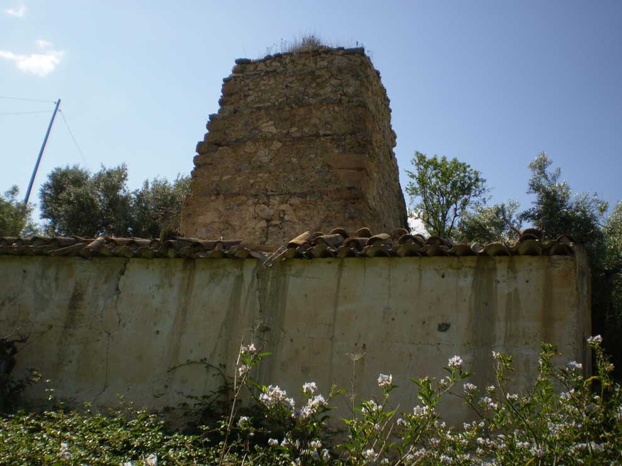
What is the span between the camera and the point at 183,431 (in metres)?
5.26

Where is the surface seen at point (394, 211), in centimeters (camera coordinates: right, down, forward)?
(152, -39, 987)

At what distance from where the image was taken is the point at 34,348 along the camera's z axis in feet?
22.4

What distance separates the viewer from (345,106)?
8499 millimetres

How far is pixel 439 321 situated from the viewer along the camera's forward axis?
5062mm

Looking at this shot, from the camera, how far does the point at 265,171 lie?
28.0ft

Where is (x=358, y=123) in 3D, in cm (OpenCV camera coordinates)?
(74, -170, 837)

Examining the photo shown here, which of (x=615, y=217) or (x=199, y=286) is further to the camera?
(x=615, y=217)

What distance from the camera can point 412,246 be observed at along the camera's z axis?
5.20m

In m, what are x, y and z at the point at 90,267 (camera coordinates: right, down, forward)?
(-2.79, 0.44, 6.87)

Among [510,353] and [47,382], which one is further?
[47,382]

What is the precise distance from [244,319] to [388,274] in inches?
66.0

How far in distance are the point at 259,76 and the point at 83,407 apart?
5885 millimetres

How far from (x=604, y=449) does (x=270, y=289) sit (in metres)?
3.61

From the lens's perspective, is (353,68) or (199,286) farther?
(353,68)

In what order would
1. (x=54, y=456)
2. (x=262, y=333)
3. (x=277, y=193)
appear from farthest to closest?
(x=277, y=193) → (x=262, y=333) → (x=54, y=456)

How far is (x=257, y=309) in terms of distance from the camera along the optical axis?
5.93 m

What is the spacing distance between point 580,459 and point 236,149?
6.95 metres

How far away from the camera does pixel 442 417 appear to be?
4.71m

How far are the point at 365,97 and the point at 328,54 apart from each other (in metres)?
1.05

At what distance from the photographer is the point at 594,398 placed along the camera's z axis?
3.43 m

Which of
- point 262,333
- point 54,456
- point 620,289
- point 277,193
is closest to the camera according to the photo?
point 54,456

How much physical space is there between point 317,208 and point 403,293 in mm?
2975
